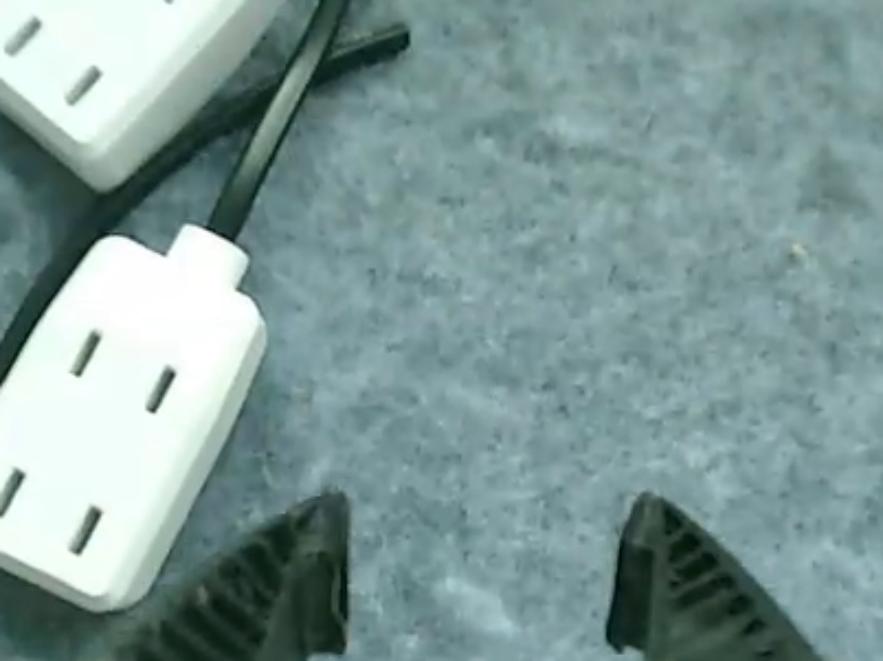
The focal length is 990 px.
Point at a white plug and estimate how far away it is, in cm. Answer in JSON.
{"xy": [71, 490], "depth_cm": 13.8}
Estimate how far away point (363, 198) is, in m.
0.172
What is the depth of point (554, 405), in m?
0.166
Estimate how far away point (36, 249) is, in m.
0.163
